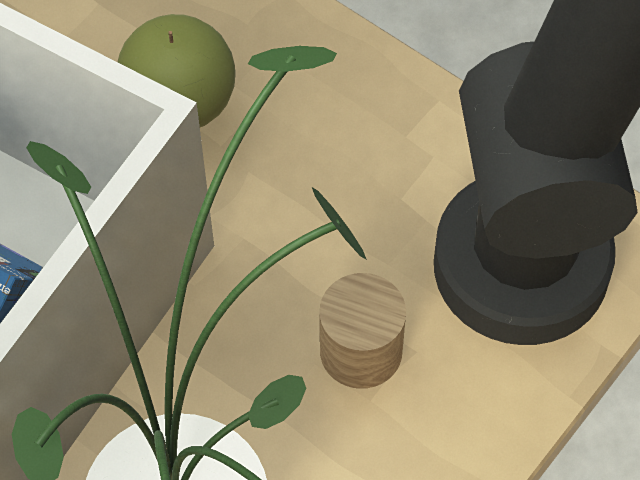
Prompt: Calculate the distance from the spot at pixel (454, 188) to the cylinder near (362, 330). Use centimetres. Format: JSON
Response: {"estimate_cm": 15.8}

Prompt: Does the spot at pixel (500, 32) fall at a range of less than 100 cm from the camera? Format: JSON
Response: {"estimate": false}

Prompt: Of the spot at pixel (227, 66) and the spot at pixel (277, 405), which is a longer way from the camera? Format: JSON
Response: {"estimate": "spot at pixel (227, 66)"}

